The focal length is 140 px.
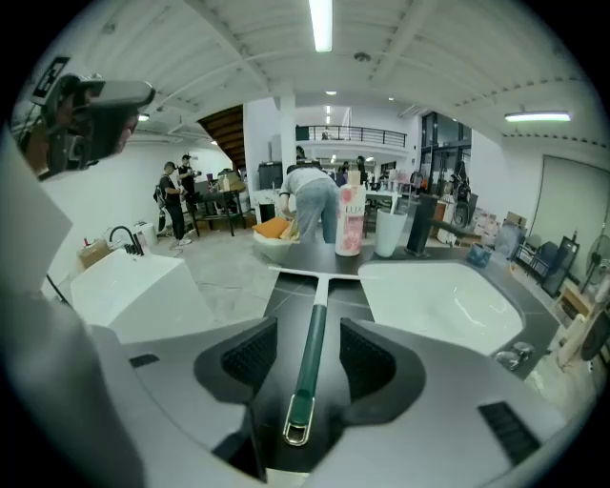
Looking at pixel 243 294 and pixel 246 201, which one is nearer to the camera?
pixel 243 294

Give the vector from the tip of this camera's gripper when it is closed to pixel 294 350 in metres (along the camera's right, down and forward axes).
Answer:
(-0.010, 0.086, 0.062)

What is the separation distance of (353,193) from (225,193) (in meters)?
2.758

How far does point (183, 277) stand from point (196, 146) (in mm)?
5489

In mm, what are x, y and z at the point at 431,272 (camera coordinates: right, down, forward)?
(335, 68, 315)

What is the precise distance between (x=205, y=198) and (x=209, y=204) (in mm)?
559

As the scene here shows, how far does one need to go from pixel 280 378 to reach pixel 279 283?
17.8cm

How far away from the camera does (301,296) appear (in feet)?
0.842

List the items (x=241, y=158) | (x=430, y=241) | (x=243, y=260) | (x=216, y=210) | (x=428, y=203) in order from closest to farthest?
(x=428, y=203)
(x=243, y=260)
(x=430, y=241)
(x=216, y=210)
(x=241, y=158)

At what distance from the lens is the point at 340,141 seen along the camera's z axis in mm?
6204

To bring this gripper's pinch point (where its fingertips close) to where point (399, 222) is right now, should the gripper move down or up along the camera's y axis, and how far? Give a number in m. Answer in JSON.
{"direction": "up", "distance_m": 0.114}

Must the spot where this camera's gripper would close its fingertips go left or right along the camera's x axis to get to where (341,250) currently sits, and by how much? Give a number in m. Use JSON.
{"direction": "right", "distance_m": 0.103}

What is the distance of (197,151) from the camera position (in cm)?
369.6

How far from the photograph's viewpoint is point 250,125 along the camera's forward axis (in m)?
2.349

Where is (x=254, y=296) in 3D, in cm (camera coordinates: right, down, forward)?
(-51.3, 48.5, 130.4)

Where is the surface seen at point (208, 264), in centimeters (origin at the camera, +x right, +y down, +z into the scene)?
(-138.9, 24.8, 178.5)

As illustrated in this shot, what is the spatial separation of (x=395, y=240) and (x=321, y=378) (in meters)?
0.355

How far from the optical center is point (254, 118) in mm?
2405

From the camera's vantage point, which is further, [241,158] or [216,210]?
[241,158]

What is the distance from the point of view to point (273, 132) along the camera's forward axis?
338.9 centimetres

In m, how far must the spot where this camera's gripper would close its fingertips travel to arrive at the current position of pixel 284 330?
0.118

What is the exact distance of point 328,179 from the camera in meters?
1.015

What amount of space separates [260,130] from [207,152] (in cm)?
291.4

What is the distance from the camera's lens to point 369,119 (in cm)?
549.3

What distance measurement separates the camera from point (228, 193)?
244.7cm

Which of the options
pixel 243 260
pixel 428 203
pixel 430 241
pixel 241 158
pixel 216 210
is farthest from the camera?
pixel 241 158

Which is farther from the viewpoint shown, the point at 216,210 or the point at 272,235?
the point at 216,210
